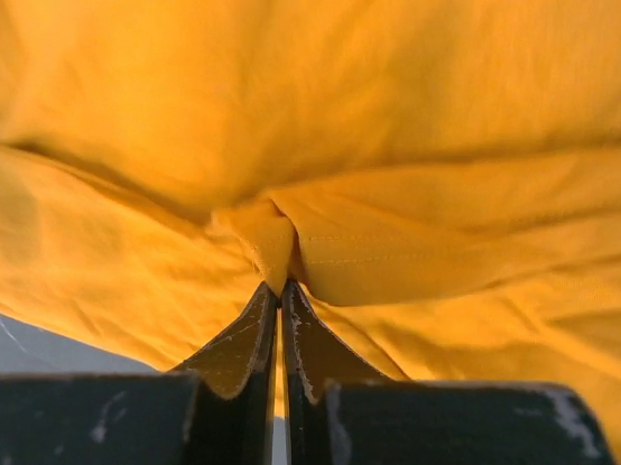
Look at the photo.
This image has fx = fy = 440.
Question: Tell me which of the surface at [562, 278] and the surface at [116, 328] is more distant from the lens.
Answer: surface at [116, 328]

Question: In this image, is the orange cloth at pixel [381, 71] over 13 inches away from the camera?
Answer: no

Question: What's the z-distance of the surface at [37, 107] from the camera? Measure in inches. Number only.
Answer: 7.6

